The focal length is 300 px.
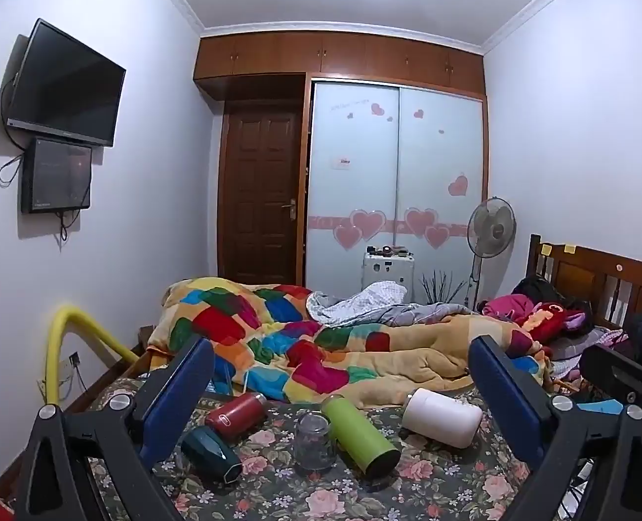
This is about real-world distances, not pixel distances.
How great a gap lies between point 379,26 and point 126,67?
6.388ft

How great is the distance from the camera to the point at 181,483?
347 millimetres

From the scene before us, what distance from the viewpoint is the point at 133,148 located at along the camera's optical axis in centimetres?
149.0

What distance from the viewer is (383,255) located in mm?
2090

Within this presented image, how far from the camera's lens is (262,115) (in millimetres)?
2749

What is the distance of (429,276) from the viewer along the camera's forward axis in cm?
234.8

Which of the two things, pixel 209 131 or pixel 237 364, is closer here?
pixel 237 364

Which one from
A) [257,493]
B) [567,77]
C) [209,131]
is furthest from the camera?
[209,131]

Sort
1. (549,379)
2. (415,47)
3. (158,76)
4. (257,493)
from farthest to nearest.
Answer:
(415,47) → (158,76) → (549,379) → (257,493)

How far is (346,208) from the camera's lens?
91.19 inches

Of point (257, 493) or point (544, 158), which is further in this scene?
point (544, 158)

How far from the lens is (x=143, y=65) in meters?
1.36

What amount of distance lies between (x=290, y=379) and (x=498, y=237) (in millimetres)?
1690

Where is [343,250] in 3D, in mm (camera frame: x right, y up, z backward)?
(179, 75, -2372)

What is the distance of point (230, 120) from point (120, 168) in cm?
164.0

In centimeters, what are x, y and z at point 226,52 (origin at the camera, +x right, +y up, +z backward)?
(-83.4, 174.5, -203.8)

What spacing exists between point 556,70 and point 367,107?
1460mm

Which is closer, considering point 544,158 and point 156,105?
point 544,158

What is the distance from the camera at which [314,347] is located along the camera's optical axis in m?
0.91

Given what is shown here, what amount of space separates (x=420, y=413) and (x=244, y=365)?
21.04 inches

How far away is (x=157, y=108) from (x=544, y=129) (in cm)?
252.8

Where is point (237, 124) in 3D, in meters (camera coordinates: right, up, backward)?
(-0.863, 1.365, -2.771)

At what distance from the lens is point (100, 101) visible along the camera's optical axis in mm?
1013
